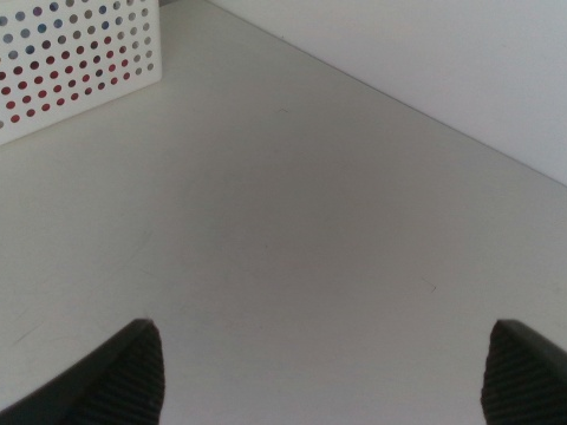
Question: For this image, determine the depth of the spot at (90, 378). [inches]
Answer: 3.5 in or so.

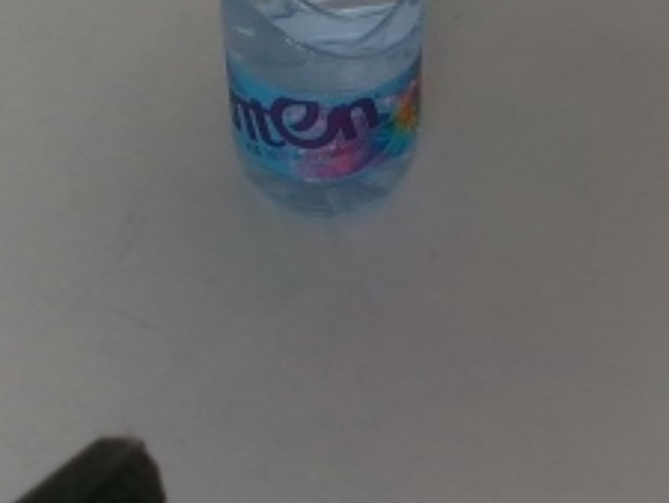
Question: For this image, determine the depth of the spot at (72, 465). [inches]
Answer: 4.5 in or so.

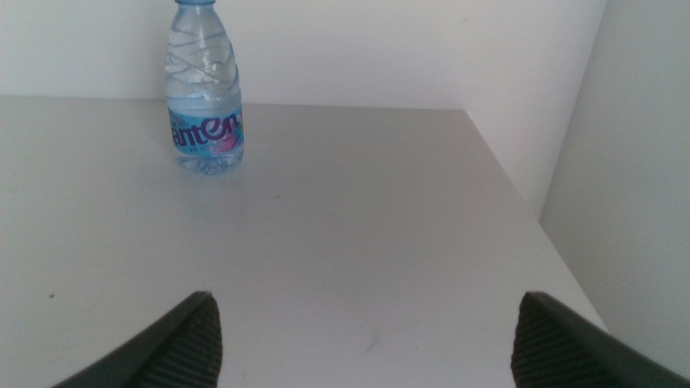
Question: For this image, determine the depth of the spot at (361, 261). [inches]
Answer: 14.8 in or so.

